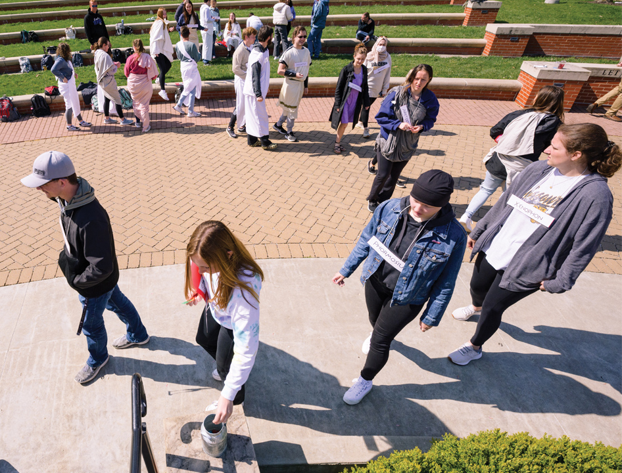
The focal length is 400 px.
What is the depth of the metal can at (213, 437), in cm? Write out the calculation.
Opposite edges: (212, 413), (217, 457)
True size ≈ 26.2 cm
Apparent size = √((217 - 212)² + (457 - 413)²) = 44 px
Depth = focal length · true size / apparent size = 400 · 26.2 / 44 = 238.2 cm
